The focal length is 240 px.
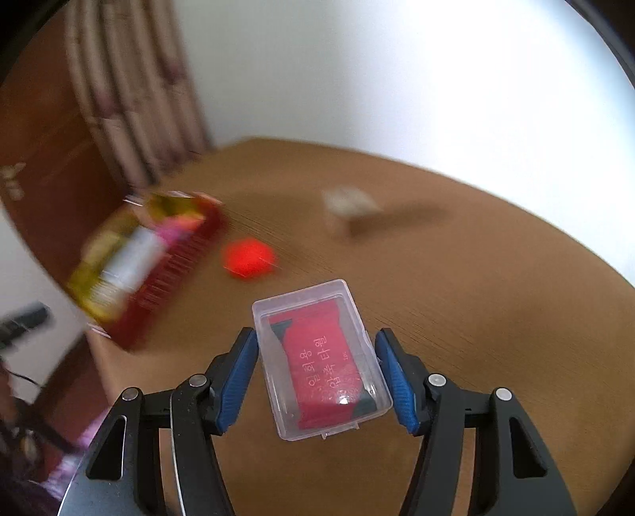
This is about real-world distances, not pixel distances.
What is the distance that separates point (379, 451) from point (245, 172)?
483 mm

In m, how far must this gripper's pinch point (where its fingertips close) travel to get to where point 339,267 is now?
0.127

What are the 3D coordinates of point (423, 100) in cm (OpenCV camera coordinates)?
(18.3, -28.7, 30.2)

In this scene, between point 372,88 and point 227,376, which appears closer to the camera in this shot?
point 227,376

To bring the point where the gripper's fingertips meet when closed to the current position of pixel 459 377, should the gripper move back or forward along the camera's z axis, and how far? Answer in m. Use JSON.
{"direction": "forward", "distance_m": 0.029}

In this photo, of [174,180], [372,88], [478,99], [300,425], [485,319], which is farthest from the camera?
[174,180]

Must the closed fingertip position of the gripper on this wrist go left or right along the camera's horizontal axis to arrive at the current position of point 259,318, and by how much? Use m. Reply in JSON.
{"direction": "left", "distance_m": 0.028}

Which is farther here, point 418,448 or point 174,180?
point 174,180

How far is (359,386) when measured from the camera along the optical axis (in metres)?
0.091

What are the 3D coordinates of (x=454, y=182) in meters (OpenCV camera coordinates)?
(0.236, -0.149, 0.342)

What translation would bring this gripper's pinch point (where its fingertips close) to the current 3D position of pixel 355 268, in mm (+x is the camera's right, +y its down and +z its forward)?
(40, -38, 113)

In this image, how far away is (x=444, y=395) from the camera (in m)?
0.065

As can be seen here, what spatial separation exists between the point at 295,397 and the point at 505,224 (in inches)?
13.74

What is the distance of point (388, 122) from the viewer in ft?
1.239

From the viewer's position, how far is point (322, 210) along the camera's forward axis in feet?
1.037

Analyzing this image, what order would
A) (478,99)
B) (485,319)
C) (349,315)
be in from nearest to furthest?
(349,315), (485,319), (478,99)

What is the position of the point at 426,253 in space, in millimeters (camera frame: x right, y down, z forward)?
(121, -18, 244)

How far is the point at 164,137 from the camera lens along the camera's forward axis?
670mm

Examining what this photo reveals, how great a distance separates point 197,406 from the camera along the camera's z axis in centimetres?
6.1

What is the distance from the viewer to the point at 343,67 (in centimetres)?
33.9

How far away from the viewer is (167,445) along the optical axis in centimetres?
14.0

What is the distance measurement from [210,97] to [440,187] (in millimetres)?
790

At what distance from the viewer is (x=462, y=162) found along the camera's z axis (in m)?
0.333

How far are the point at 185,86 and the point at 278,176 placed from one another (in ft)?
2.255

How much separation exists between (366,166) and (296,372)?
38.7 centimetres

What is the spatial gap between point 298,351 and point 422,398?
0.056 meters
